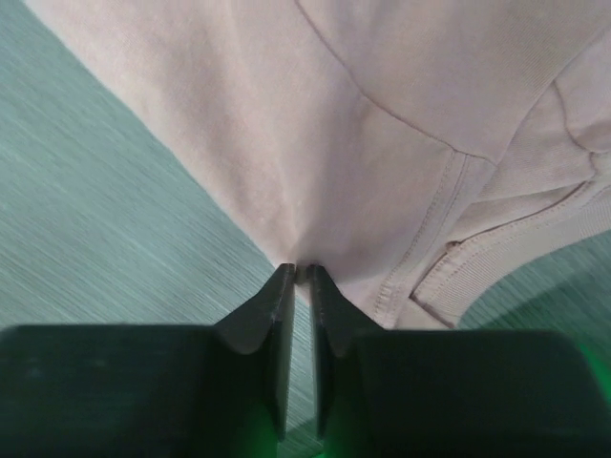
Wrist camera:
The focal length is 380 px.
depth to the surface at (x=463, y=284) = 16.8cm.
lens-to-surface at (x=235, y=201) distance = 16.3cm.
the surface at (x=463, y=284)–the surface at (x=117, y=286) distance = 18.5cm.
